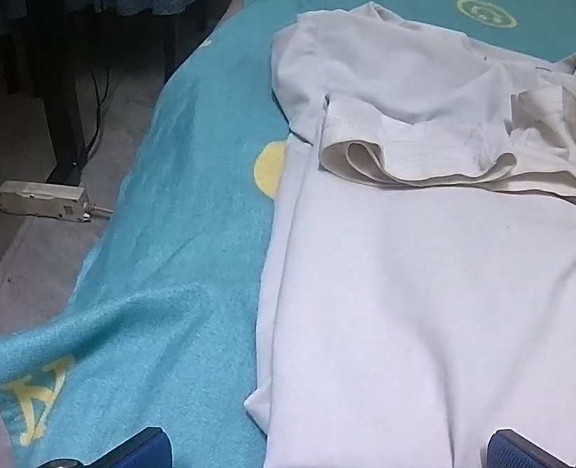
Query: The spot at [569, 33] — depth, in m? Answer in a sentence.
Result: The spot at [569, 33] has a depth from the camera of 0.574 meters.
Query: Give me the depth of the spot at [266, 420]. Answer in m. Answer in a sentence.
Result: Relative to the camera, the spot at [266, 420] sits at a depth of 0.173 meters.
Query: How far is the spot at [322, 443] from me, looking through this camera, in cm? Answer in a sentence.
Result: In this image, the depth of the spot at [322, 443] is roughly 15.6 centimeters.
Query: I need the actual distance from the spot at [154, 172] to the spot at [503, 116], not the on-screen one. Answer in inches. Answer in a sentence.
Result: Between the spot at [154, 172] and the spot at [503, 116], the distance is 9.1 inches.
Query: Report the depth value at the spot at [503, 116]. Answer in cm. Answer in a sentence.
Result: From the viewpoint of this photo, the spot at [503, 116] is 32.5 centimeters away.
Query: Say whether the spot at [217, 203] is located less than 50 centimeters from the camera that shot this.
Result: Yes
